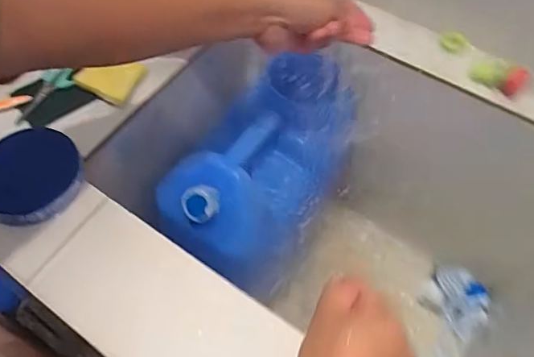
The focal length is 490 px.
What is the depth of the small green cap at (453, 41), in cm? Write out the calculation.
Edges: (439, 42), (468, 42)
Actual span ≈ 4.3 cm
Span in pixels = 468 − 439 = 29 px
Depth = focal length × actual span / span in pixels = 490 × 4.3 / 29 = 72.7 cm
